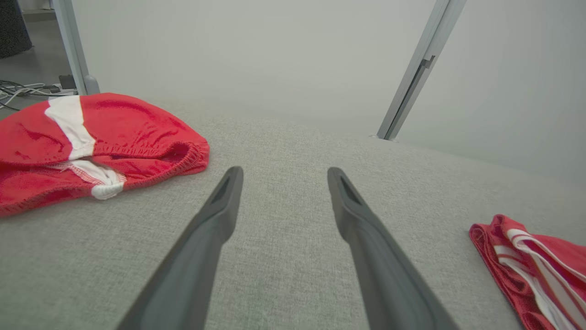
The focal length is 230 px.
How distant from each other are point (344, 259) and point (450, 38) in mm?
661

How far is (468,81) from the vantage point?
62.2 centimetres

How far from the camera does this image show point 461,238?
23.6cm

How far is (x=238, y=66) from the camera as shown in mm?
667

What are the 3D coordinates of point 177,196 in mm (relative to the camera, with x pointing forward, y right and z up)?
(221, -115, -39)

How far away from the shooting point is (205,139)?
29.2 centimetres

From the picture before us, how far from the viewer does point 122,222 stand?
7.44 inches

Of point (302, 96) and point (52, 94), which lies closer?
point (302, 96)

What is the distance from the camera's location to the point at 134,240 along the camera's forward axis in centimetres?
17.8

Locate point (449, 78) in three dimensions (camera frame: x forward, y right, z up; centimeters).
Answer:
(62.5, 44.6, 22.3)

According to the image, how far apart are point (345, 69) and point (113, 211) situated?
0.62 metres

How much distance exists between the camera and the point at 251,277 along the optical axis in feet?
0.56

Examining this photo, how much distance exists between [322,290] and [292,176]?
0.438 ft

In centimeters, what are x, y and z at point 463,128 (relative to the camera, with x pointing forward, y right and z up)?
(69.4, 54.0, 9.2)

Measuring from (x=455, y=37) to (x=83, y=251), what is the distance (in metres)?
0.81

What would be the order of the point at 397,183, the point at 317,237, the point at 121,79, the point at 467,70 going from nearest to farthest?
the point at 317,237, the point at 397,183, the point at 467,70, the point at 121,79

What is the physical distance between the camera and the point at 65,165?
0.21 m

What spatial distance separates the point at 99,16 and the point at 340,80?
29.12 inches

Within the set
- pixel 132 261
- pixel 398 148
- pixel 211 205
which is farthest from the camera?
pixel 398 148

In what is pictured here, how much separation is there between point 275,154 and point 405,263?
0.26m

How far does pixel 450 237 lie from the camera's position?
23.4 cm

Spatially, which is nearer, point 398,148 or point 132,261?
point 132,261
